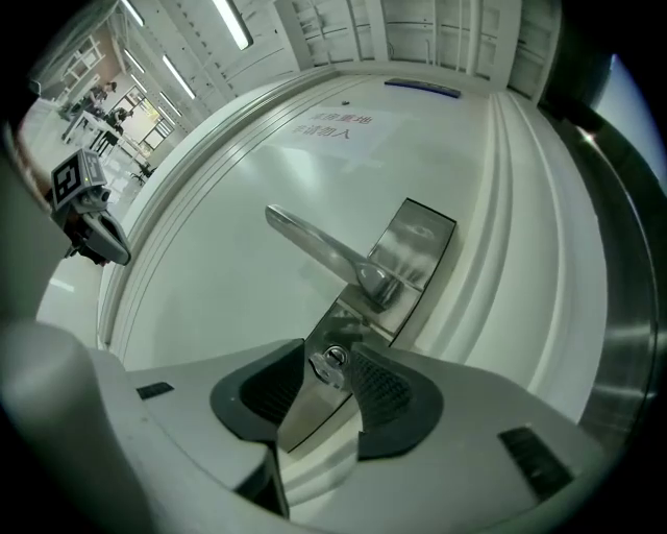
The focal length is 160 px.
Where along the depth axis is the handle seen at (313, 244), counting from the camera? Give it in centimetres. 11.9 cm
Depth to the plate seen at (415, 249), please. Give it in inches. 6.4 in
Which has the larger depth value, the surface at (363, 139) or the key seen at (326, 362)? the surface at (363, 139)
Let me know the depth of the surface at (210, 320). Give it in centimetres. 19.2 cm
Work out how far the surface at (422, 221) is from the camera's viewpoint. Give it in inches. 6.8 in
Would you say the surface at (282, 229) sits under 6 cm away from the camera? no
